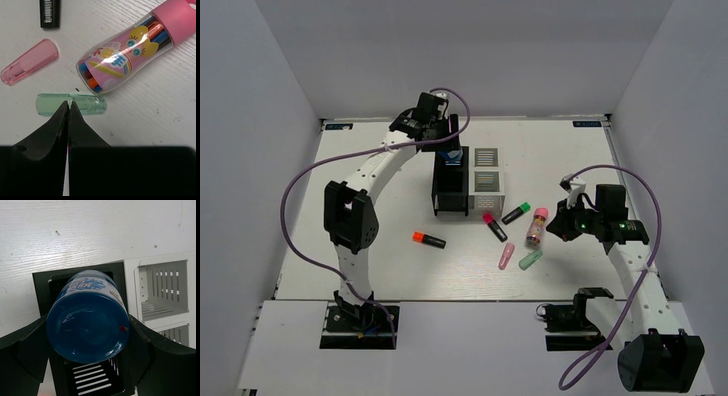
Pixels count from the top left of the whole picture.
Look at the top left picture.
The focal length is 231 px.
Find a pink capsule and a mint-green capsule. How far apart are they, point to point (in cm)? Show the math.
Pink capsule: at (29, 61), depth ≈ 28.7 cm
Mint-green capsule: at (87, 105), depth ≈ 26.8 cm
Difference in the image plane ≈ 8.9 cm
Depth difference = 28.7 − 26.8 = 1.9 cm
Total distance = √(difference in the image plane² + depth difference²) = √(8.9² + 1.9²) = 9.1 cm
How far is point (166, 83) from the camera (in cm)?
25.0
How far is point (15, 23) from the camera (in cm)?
30.4
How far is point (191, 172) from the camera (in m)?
0.03
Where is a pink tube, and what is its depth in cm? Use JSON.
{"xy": [138, 47], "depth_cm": 21.8}
